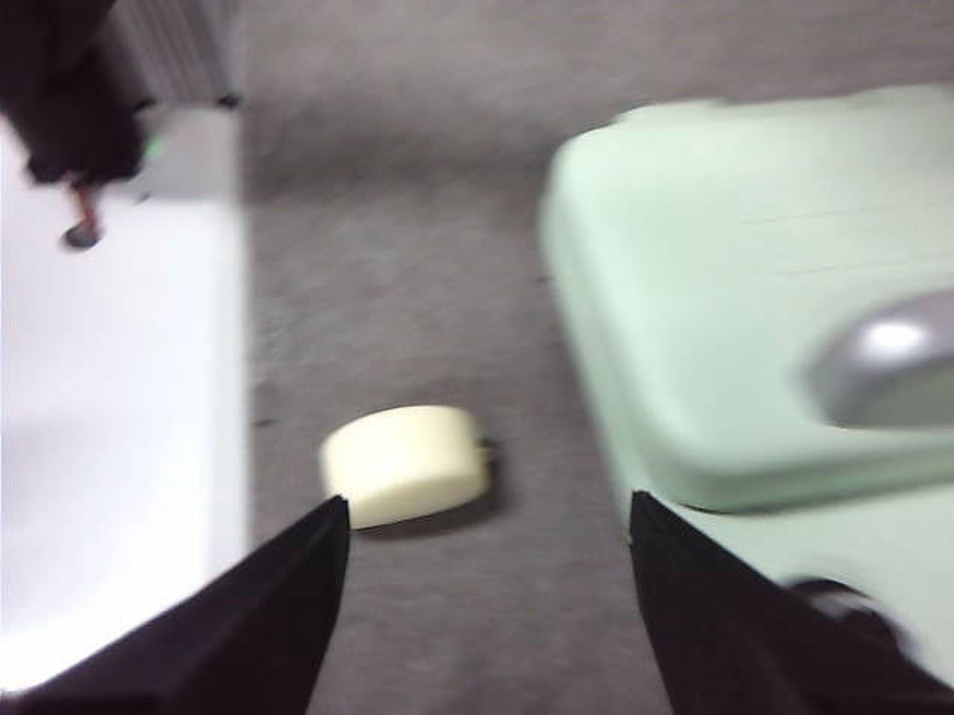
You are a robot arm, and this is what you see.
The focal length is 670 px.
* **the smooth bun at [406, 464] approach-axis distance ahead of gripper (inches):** 4.5
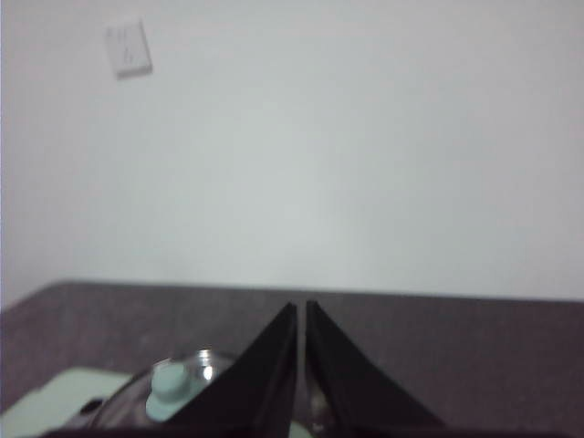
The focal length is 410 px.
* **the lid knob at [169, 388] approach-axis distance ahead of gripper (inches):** 6.3
